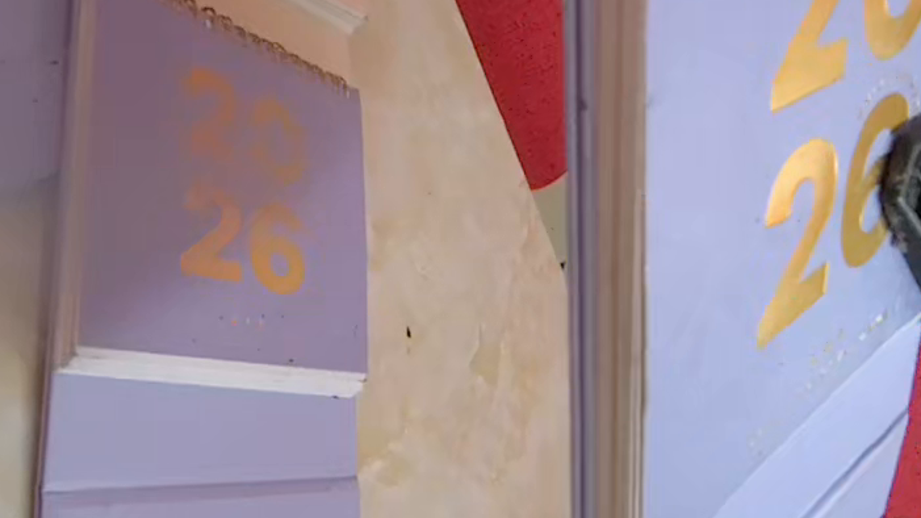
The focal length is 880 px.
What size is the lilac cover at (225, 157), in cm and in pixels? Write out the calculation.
Physical size ≈ 13.2 cm
Edges: (221, 360), (229, 31)
Size in pixels = sqrt((229 - 221)^2 + (360 - 31)^2) = 329 px
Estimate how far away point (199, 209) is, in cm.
34.2
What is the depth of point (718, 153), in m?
0.133
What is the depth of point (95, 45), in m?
0.320
